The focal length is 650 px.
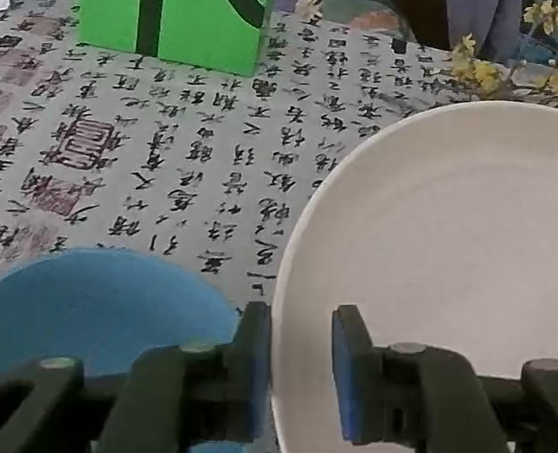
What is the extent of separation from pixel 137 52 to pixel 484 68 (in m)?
0.330

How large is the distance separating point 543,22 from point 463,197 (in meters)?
0.426

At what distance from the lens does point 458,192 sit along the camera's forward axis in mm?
214

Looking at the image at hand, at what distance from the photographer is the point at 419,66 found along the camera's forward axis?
68.0 cm

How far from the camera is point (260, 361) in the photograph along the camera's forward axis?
11.3cm

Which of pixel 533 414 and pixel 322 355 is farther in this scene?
pixel 322 355

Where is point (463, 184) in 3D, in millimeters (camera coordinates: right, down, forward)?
(63, -14, 215)

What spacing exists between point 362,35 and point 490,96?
18.3cm

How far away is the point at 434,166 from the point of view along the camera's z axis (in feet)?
0.693

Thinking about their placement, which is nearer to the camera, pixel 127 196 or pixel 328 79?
pixel 127 196

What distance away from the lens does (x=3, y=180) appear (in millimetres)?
463

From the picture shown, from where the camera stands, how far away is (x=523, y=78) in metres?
0.611

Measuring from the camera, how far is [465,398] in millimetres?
86

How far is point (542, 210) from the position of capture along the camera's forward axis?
0.221 metres

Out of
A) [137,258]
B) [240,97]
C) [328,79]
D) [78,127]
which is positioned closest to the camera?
[137,258]

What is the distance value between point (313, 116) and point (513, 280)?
0.390 metres

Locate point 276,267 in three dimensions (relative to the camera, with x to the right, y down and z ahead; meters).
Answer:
(-0.002, 0.029, 0.453)

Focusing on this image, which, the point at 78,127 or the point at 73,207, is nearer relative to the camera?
the point at 73,207

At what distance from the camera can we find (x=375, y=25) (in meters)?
1.005

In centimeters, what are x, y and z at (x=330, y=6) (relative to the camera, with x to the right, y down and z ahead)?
(8.3, -36.0, 101.6)

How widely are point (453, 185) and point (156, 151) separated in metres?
0.343

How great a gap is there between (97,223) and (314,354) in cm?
31.7

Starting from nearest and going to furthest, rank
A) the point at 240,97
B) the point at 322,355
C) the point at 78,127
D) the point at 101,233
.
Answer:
1. the point at 322,355
2. the point at 101,233
3. the point at 78,127
4. the point at 240,97
